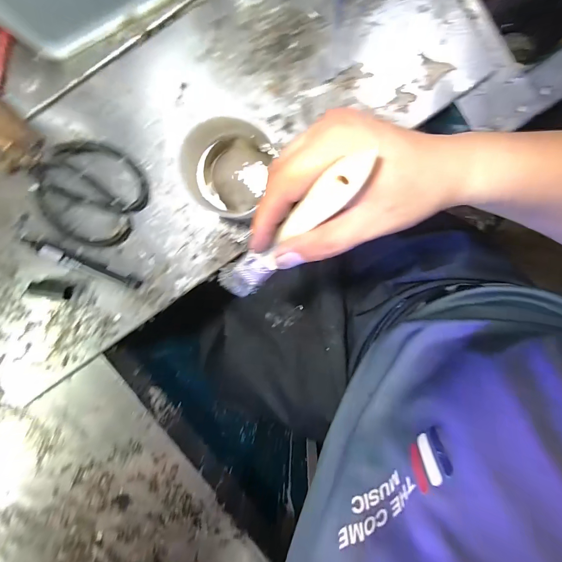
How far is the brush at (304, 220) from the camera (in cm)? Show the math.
Edges: (229, 292), (374, 151)
Actual span across the view ≈ 12.5 cm
Span in pixels = √((374 − 229)² + (292 − 151)²) = 202 px
Focal length ≈ 290 px
Depth = focal length × actual span ÷ span in pixels = 290 × 12.5 ÷ 202 = 17.9 cm
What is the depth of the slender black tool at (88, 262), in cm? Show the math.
Edges: (20, 238), (141, 286)
Actual span across the view ≈ 13.6 cm
Span in pixels = √((141 − 20)² + (286 − 238)²) = 130 px
Depth = focal length × actual span ÷ span in pixels = 290 × 13.6 ÷ 130 = 30.3 cm
